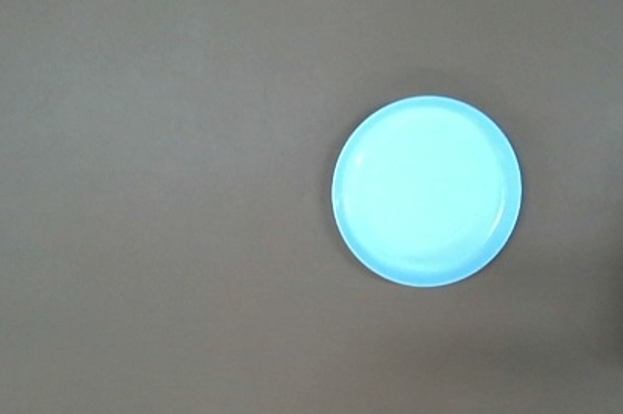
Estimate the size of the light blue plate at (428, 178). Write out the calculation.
Physical span ≈ 18.5 cm
Edge pixels: (427, 97), (427, 285)
Apparent span = 285 - 97 = 188 px
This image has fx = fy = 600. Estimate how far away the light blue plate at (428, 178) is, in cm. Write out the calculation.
Depth = focal length × physical span / apparent span = 600 × 18.5 / 188 = 59.0 cm
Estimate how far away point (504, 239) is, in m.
0.594
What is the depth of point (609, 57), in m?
0.576
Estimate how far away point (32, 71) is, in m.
0.595
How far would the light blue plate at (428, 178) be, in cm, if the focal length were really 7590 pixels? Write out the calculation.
Depth = focal length × physical span / apparent span = 7590 × 18.5 / 188 = 746.9 cm
